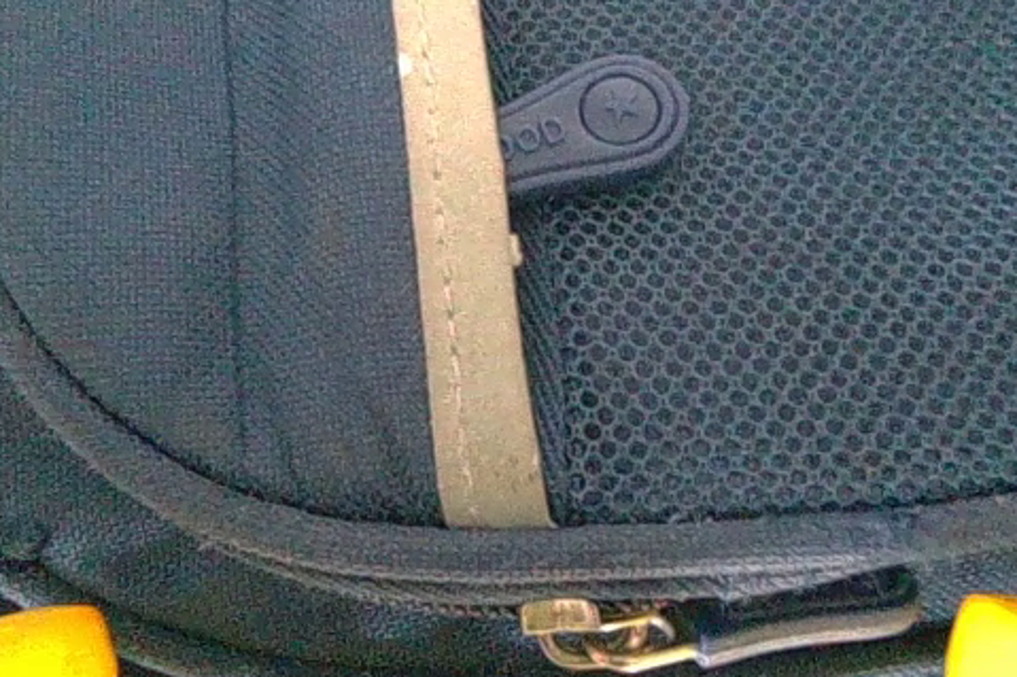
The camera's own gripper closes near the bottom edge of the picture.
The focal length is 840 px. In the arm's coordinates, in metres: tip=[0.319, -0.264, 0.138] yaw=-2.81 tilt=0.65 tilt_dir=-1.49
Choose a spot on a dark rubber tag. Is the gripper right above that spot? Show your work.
Dark rubber tag: pixel (593, 124)
Going straight down, the gripper lands at: (513, 637)
Gap right in the picture ≈ 0.010 m
Gap up in the picture ≈ 0.065 m
Picture right, in the arm's axes = (cos(yaw), sin(yaw)) = (cos(-2.81), sin(-2.81)) = (-0.946, -0.326)
Picture up, in the arm's axes = (-sin(yaw), cos(yaw)) = (0.326, -0.946)
Move = gap right × picture right + gap up × picture up = 0.010 × (-0.946, -0.326) + 0.065 × (0.326, -0.946) = (0.012, -0.065) m
Goal = tip + move = (0.319, -0.264) + (0.012, -0.065) = (0.331, -0.329) m
Length of the move = √(0.012² + (-0.065)²) = 0.066 m
Lined up (within 0.02 m)? 0.066 ≥ 0.02, so no
